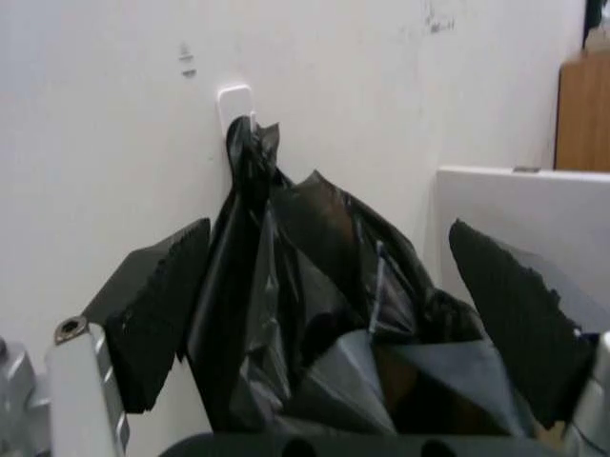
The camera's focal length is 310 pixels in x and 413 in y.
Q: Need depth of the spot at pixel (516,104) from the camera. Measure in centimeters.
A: 105.5 cm
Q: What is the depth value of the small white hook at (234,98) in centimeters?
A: 40.2 cm
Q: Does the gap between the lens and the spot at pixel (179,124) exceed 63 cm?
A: Nope
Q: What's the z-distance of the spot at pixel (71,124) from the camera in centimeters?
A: 29.6 cm
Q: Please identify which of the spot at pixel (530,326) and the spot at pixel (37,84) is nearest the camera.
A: The spot at pixel (530,326)
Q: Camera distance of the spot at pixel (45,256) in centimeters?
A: 29.3 cm
